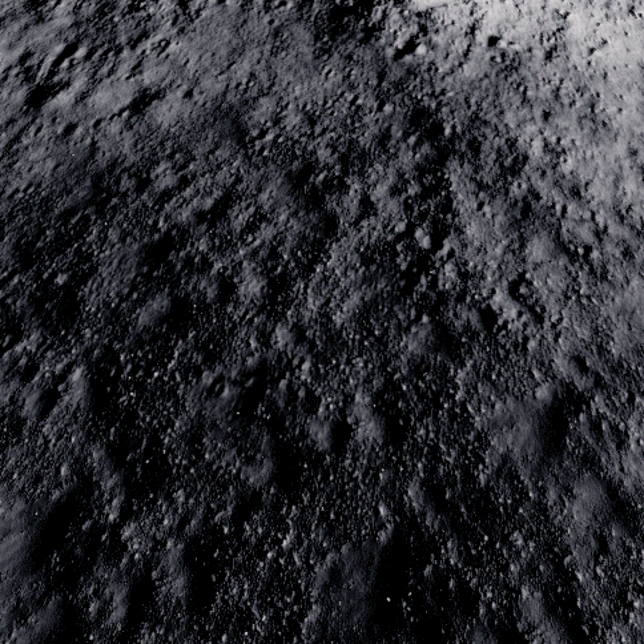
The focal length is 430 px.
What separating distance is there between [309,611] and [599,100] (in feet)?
54.6

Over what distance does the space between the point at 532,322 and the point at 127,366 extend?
8.70 metres

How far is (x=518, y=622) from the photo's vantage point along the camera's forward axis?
6599 mm

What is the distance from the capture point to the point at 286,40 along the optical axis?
14435 mm

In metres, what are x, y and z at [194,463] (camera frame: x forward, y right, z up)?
(7.93, -2.35, -2.62)

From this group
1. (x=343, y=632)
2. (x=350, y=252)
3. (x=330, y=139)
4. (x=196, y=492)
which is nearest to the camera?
(x=343, y=632)

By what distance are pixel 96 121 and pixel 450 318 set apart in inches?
441

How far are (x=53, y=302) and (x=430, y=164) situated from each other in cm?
1003

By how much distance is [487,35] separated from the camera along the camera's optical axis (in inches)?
612

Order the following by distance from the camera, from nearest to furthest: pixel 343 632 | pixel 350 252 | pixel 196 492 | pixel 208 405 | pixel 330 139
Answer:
pixel 343 632
pixel 196 492
pixel 208 405
pixel 350 252
pixel 330 139

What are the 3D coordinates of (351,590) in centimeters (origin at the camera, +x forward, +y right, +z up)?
(690, 49, -432)

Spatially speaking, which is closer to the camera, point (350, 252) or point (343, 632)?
point (343, 632)

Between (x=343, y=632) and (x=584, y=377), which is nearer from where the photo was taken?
(x=343, y=632)

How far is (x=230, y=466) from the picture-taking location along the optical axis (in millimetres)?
7885

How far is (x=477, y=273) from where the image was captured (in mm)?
9876

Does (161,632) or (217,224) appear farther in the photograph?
(217,224)

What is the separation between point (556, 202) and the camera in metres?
11.1

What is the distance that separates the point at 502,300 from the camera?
9523mm

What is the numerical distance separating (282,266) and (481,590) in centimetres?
728

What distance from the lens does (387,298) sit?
9.50 metres

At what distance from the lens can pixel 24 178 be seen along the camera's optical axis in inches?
442

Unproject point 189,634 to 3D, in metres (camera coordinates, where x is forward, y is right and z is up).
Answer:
(6.73, -2.07, -4.88)

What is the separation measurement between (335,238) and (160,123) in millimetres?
6465
